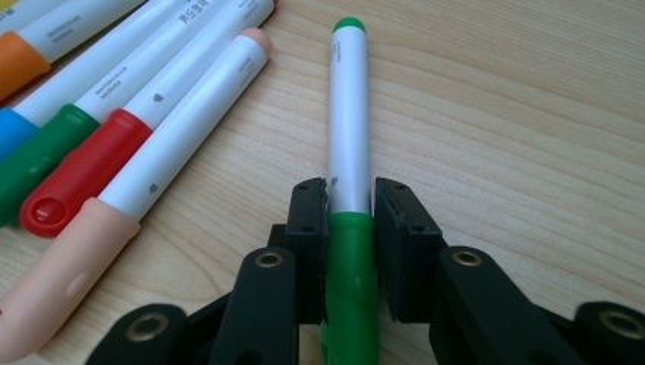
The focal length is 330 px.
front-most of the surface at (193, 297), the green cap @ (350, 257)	The green cap @ (350, 257)
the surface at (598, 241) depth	4.4 inches
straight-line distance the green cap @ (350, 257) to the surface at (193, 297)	2.2 inches
